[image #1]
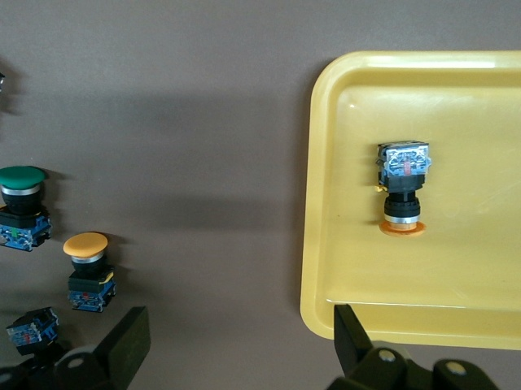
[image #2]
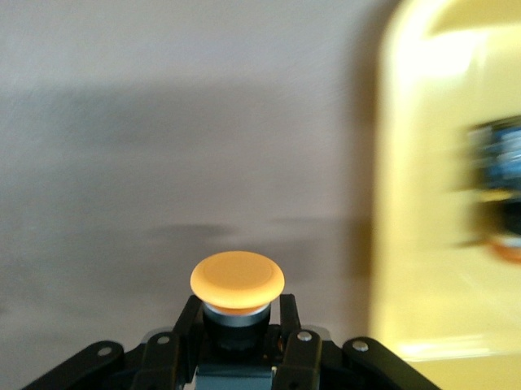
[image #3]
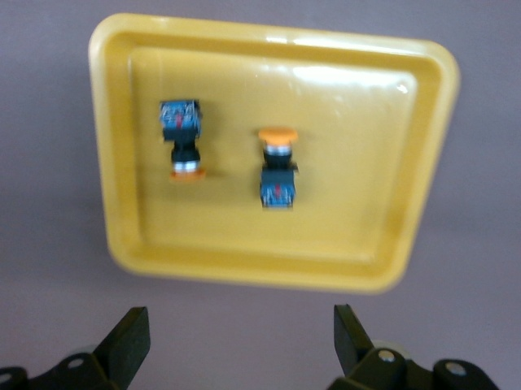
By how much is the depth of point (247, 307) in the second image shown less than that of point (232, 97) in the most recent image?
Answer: 194 mm
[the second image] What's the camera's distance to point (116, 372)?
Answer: 105 mm
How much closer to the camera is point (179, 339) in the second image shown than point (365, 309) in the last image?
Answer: 286 mm
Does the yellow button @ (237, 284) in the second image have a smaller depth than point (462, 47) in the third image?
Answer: Yes
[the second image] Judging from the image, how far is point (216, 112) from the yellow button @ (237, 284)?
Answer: 93 mm
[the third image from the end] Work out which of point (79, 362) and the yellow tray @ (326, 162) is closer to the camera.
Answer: Point (79, 362)
